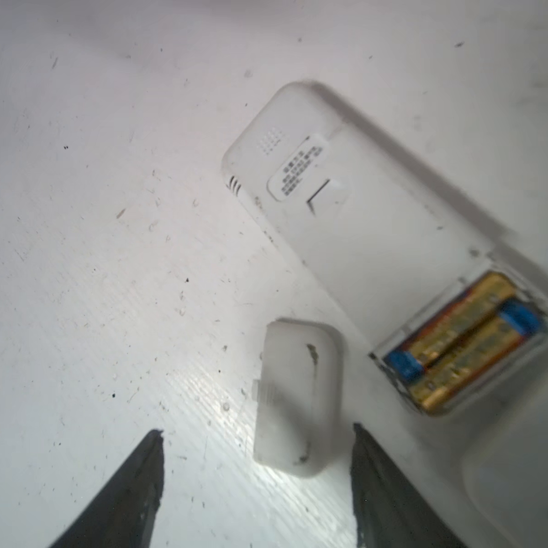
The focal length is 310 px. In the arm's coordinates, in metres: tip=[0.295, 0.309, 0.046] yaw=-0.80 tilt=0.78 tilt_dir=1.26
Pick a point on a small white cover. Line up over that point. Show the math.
Small white cover: pixel (298, 394)
Where the gripper would land: (286, 421)
Offset right in the image ~ 0.006 m
Offset up in the image ~ 0.010 m
Image right, in the arm's axes = (cos(yaw), sin(yaw)) = (cos(-0.80), sin(-0.80)) = (0.697, -0.717)
Image up, in the arm's axes = (-sin(yaw), cos(yaw)) = (0.717, 0.697)
Move = offset right * image right + offset up * image up = 0.006 * (0.697, -0.717) + 0.010 * (0.717, 0.697) = (0.011, 0.003) m
New position = tip + move = (0.295, 0.309) + (0.011, 0.003) = (0.306, 0.312) m
Length of the move = sqrt(0.011**2 + 0.003**2) = 0.011 m
Already lined up (within 0.02 m)? 0.011 < 0.02, so yes
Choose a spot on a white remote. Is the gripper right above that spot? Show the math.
White remote: pixel (368, 223)
Where the gripper would land: (286, 421)
Offset right in the image ~ 0.036 m
Offset up in the image ~ 0.068 m
Image right, in the arm's axes = (cos(yaw), sin(yaw)) = (cos(-0.80), sin(-0.80)) = (0.697, -0.717)
Image up, in the arm's axes = (-sin(yaw), cos(yaw)) = (0.717, 0.697)
Move = offset right * image right + offset up * image up = 0.036 * (0.697, -0.717) + 0.068 * (0.717, 0.697) = (0.074, 0.022) m
New position = tip + move = (0.295, 0.309) + (0.074, 0.022) = (0.369, 0.331) m
Length of the move = sqrt(0.074**2 + 0.022**2) = 0.077 m
Lined up (within 0.02 m)? 0.077 >= 0.02, so no
